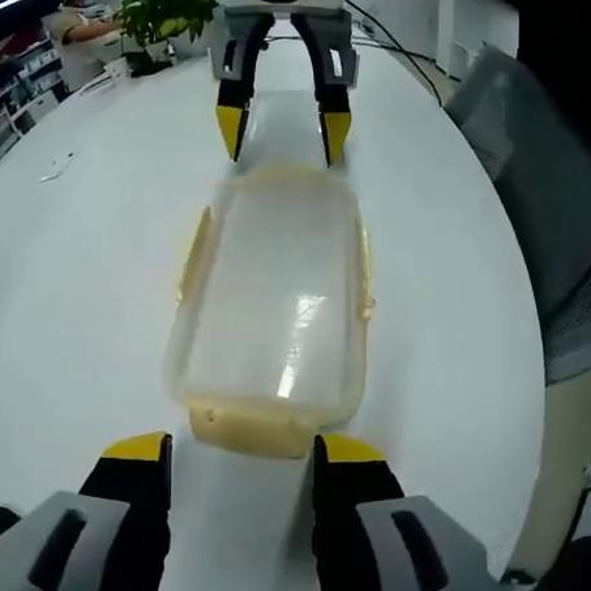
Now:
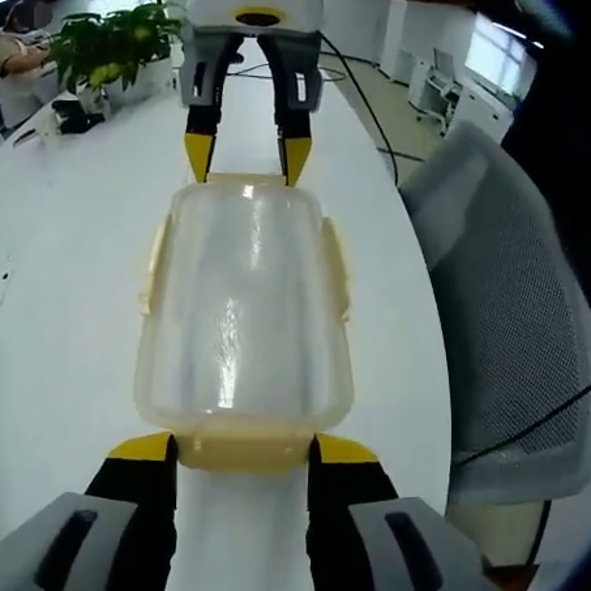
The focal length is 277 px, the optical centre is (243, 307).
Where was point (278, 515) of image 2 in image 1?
[338, 339]
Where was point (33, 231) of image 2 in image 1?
[101, 128]
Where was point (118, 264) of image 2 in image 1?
[183, 129]
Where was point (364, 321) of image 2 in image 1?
[421, 171]
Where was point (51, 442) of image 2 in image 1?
[70, 264]
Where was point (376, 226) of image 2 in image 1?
[425, 123]
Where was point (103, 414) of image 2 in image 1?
[140, 224]
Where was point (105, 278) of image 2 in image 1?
[169, 138]
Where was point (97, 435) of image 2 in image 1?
[125, 244]
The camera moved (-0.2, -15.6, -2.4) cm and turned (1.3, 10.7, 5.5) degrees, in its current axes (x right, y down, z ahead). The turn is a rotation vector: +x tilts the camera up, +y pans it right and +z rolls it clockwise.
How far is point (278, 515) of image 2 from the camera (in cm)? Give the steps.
Same point in image 1: (338, 339)
Lens distortion: too large to triangulate
Depth by eye ≈ 18.2 cm
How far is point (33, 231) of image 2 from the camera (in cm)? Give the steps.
Same point in image 1: (101, 128)
Lens distortion: too large to triangulate
Depth by eye ≈ 33.8 cm
